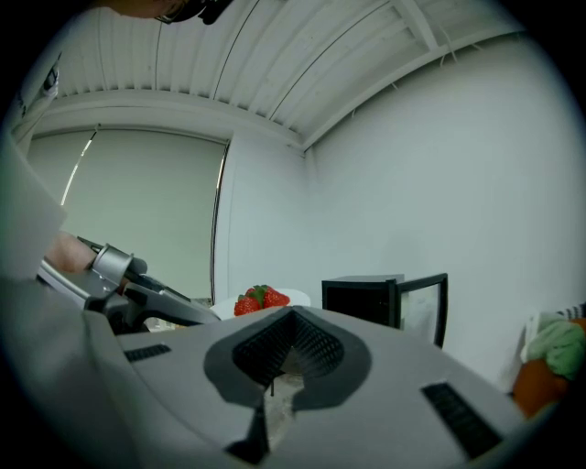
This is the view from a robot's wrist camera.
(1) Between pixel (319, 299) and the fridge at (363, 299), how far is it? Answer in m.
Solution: 0.82 m
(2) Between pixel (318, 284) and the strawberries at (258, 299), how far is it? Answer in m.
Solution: 1.37 m
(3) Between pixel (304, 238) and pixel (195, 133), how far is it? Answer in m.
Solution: 1.79 m
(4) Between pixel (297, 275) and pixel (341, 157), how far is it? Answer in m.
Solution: 1.40 m
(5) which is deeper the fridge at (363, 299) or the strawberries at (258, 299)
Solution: The fridge
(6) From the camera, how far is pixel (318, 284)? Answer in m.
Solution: 1.43 m
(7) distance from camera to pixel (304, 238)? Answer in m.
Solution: 1.55 m
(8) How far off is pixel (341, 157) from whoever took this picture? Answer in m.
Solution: 1.41 m
